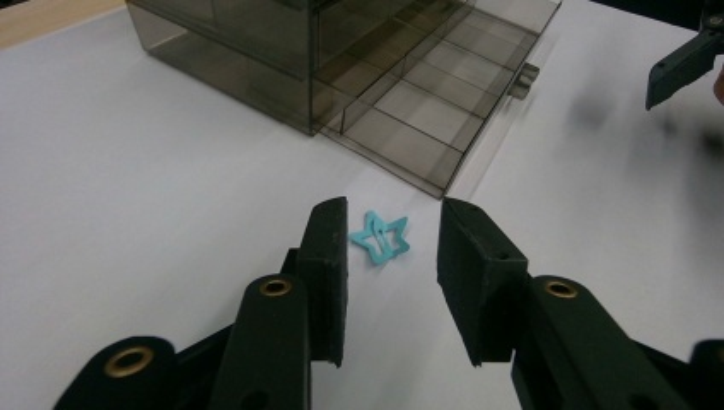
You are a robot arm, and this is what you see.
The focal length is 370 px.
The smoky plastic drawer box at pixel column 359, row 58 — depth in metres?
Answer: 0.256 m.
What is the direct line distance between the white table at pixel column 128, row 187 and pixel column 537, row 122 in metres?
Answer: 0.238 m.
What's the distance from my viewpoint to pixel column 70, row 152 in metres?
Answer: 0.181 m.
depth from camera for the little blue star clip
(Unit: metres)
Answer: 0.172 m.
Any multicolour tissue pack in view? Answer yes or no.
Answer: No.
